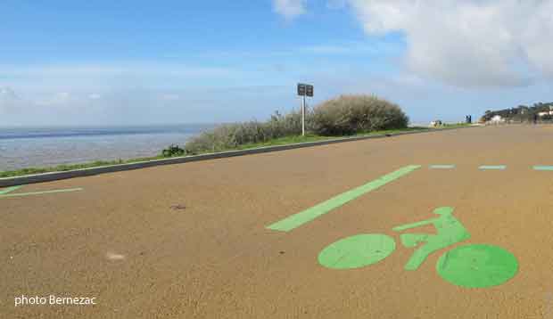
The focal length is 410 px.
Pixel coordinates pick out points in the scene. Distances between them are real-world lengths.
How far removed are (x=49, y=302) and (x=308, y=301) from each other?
6.14 ft

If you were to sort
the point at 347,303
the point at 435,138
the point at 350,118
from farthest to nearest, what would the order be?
the point at 350,118 → the point at 435,138 → the point at 347,303

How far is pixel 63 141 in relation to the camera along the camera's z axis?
97.1 ft

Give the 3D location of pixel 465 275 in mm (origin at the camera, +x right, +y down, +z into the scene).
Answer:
(1472, 908, 3234)

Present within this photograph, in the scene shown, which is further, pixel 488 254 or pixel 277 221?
pixel 277 221

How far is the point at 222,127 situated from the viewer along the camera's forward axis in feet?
69.3

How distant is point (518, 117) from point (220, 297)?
63968mm

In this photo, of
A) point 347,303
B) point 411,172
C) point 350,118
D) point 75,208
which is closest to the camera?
point 347,303

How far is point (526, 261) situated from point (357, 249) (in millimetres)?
1403

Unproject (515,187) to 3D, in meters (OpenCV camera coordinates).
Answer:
(3.76, 0.44, 6.51)

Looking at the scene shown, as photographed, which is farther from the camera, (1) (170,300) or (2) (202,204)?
(2) (202,204)

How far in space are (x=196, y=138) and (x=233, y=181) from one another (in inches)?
518

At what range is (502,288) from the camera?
9.90ft

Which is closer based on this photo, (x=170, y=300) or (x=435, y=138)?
(x=170, y=300)

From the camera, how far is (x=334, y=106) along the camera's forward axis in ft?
87.0

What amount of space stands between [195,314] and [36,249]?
2.27 meters

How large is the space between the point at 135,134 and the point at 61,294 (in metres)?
40.3

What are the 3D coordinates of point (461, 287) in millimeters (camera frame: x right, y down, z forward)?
(1363, 942, 3051)

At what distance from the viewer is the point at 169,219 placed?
17.0 ft

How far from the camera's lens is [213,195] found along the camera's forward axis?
261 inches

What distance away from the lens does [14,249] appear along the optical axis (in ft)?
13.6

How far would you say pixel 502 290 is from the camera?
9.82ft

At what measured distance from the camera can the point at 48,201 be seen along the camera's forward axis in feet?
21.1
